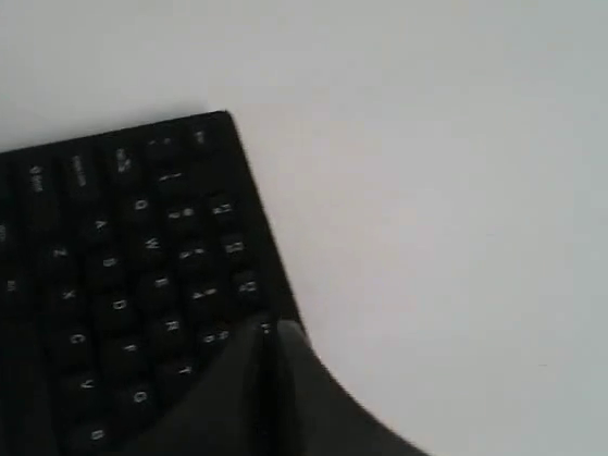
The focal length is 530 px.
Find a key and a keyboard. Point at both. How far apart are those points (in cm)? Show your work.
Key: at (79, 170), depth ~ 24.3 cm
Keyboard: at (106, 257), depth ~ 22.9 cm
Offset across the image ~ 4.2 cm
Depth offset = 24.3 - 22.9 = 1.4 cm
Straight-line distance = sqrt(offset across the image**2 + depth offset**2) = sqrt(4.2**2 + 1.4**2) = 4.4 cm
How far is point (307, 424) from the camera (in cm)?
7.4
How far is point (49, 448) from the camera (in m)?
0.201
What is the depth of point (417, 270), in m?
0.269
